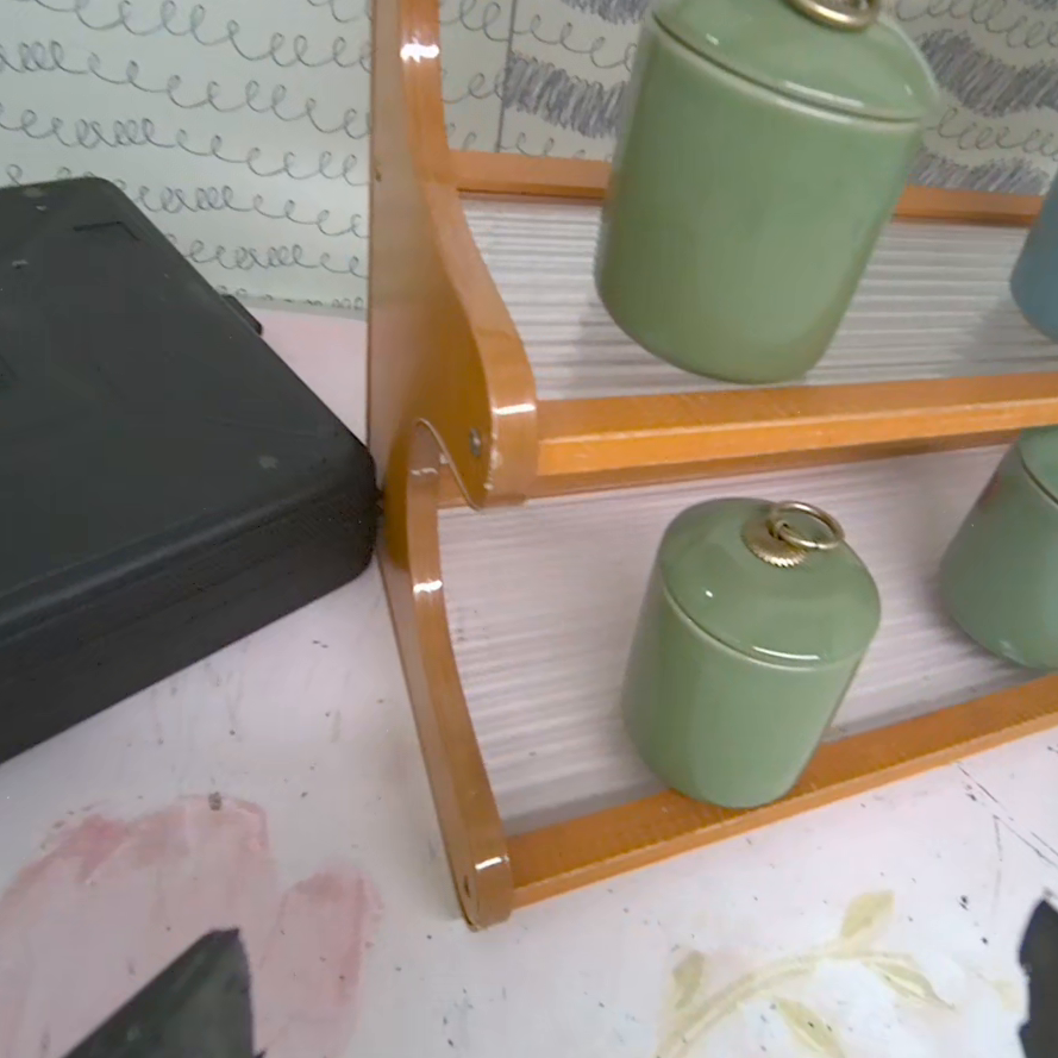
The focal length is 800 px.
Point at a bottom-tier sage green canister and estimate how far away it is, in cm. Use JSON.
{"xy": [749, 669], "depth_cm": 23.9}
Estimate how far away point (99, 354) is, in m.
0.302
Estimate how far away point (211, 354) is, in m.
0.316
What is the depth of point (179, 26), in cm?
38.2
